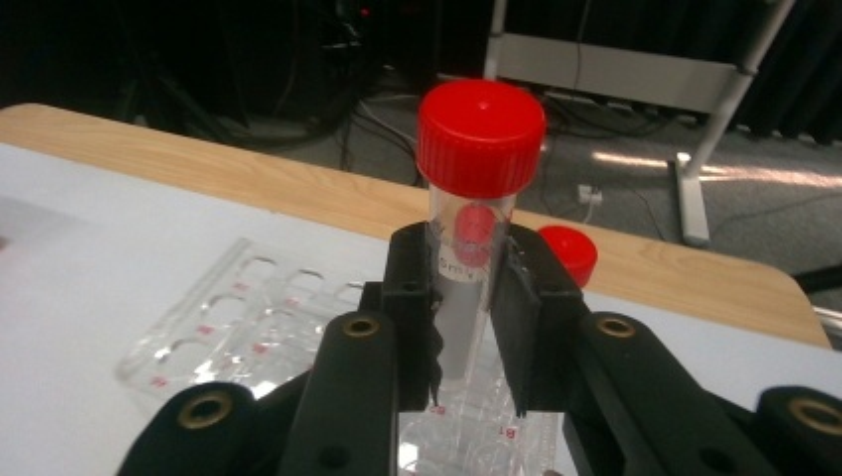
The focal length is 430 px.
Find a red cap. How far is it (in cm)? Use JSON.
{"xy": [481, 118], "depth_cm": 5.7}
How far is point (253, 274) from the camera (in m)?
0.20
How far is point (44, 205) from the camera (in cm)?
33.3
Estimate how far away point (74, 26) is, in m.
1.19
